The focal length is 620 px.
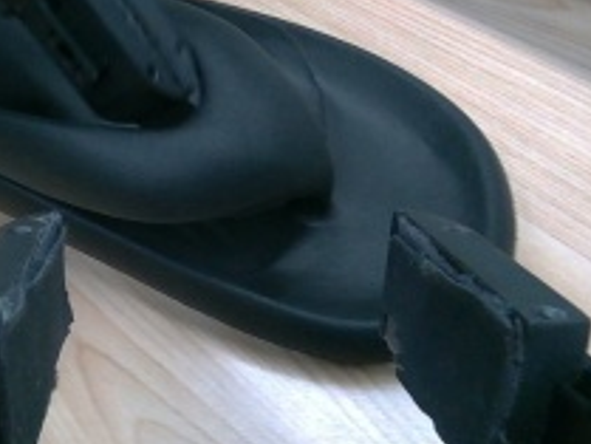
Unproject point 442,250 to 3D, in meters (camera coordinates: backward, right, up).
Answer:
(-0.093, 0.020, -0.004)

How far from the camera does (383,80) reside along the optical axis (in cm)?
22.0

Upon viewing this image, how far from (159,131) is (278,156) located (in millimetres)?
32

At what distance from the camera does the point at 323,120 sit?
0.21 m

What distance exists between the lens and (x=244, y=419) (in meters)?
0.17

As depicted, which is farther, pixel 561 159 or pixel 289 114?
pixel 561 159

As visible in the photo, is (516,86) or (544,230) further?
(516,86)

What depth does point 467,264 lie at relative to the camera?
0.09 metres

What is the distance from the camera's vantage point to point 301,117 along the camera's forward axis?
0.17 metres

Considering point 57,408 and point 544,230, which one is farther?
point 544,230

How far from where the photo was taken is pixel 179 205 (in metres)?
0.16

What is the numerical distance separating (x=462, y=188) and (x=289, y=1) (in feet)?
0.40

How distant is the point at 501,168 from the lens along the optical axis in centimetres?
20.9

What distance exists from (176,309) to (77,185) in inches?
2.04

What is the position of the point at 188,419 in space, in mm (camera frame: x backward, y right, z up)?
(-173, -31, -57)

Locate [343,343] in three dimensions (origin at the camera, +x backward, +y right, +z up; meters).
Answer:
(-0.179, 0.013, -0.034)

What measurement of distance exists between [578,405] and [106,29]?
0.12 meters

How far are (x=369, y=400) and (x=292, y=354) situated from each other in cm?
2.4

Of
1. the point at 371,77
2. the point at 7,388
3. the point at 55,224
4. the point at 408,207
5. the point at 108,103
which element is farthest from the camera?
the point at 371,77

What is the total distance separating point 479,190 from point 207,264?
8.6 centimetres

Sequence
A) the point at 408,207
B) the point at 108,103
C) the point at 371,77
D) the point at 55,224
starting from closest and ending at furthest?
1. the point at 55,224
2. the point at 108,103
3. the point at 408,207
4. the point at 371,77

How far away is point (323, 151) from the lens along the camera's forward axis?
179 millimetres

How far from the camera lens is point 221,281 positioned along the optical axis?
0.18 m
